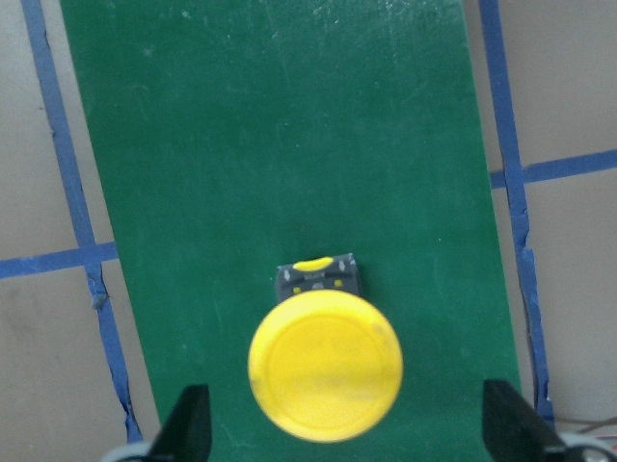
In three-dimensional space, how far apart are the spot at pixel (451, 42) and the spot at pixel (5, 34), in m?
They're about 0.233 m apart.

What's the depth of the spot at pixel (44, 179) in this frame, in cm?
Looks like 24.9 cm.

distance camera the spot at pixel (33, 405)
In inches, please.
It's roughly 10.4 in from the lens.

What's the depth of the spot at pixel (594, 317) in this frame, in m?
It's roughly 0.255 m from the lens.

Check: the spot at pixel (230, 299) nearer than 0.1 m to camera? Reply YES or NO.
NO.

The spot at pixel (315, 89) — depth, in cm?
That's 17.3 cm.

